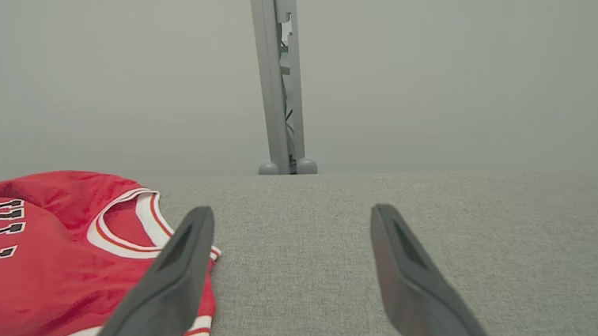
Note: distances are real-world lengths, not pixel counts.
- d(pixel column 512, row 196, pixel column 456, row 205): 0.060m
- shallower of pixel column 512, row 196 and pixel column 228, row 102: Pixel column 512, row 196
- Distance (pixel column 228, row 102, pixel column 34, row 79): 0.363m
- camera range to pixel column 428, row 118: 0.712m
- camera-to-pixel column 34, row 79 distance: 0.706m
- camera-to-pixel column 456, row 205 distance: 0.366m
